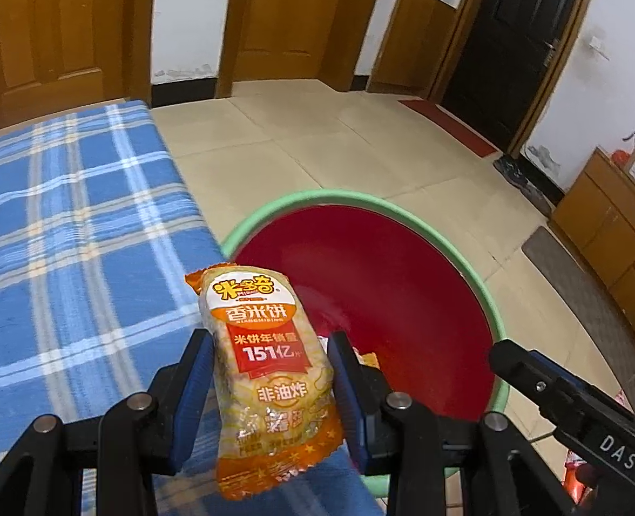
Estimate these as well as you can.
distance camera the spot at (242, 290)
12.6 centimeters
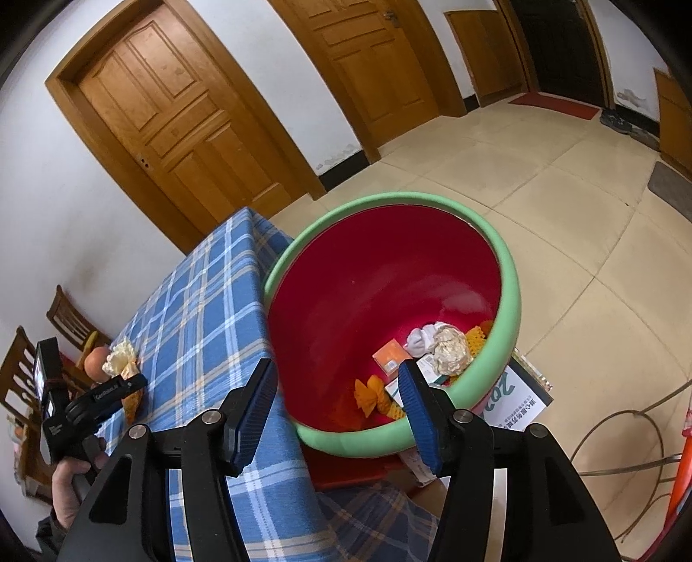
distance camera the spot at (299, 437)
15.6 centimeters
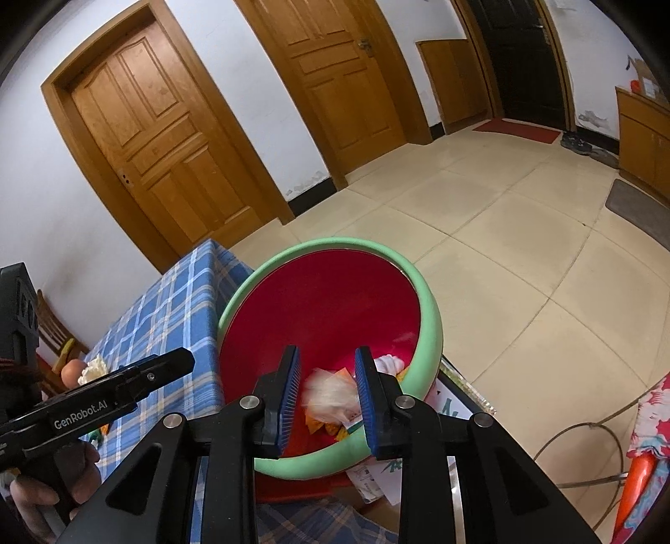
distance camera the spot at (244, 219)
175.9 centimeters
